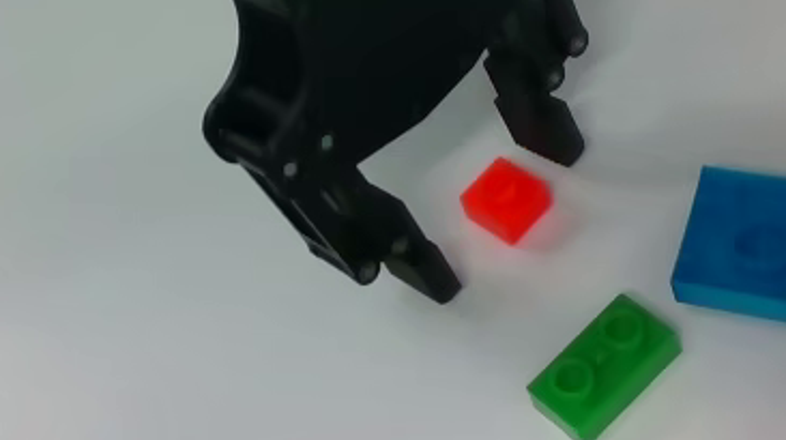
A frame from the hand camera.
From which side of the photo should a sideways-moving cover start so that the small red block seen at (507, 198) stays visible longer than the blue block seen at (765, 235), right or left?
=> right
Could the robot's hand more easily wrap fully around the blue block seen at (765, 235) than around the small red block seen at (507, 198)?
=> no
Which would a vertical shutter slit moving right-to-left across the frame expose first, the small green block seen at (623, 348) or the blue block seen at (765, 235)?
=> the blue block
